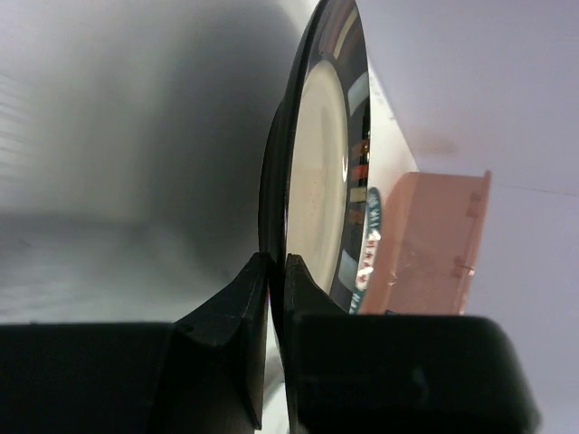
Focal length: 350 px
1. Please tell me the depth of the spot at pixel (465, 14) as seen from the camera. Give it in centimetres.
Approximately 28.3 cm.
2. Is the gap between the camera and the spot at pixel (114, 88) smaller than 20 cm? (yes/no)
yes
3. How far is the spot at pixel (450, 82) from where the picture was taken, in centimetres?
About 39.8 cm from the camera.
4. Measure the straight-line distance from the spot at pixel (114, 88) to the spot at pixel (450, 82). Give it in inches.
Straight line: 14.9 in.
